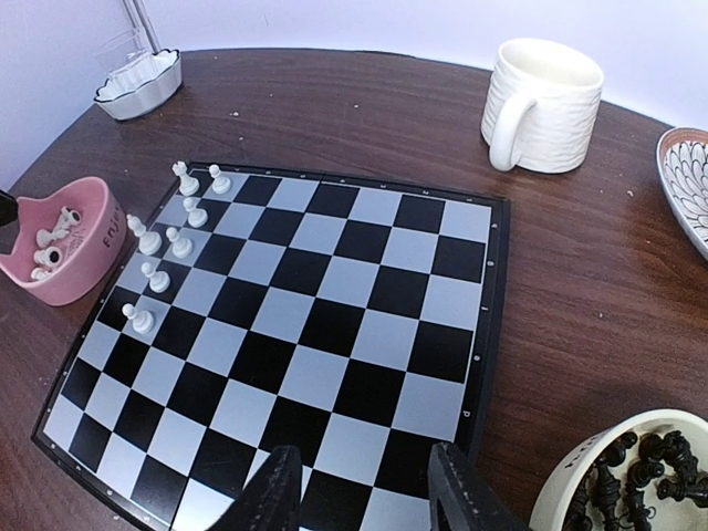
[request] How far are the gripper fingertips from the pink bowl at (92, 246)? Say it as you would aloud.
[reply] two hundred eighty-two millimetres
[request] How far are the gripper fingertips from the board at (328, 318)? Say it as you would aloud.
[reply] one hundred twenty-eight millimetres
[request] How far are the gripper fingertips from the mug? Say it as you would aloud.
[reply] two hundred sixty-two millimetres
